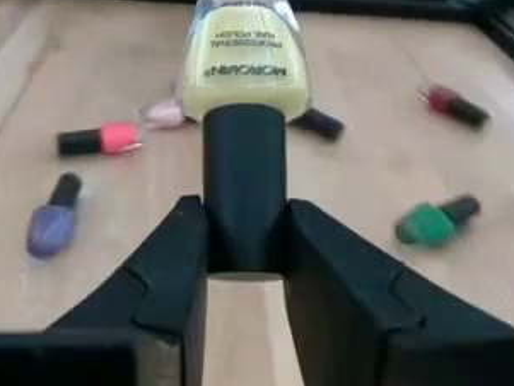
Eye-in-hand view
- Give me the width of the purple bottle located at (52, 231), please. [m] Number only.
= 0.024
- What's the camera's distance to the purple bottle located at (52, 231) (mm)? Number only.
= 311
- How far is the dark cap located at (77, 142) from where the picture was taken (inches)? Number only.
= 15.4
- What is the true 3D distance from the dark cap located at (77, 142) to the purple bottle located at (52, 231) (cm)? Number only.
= 9.4
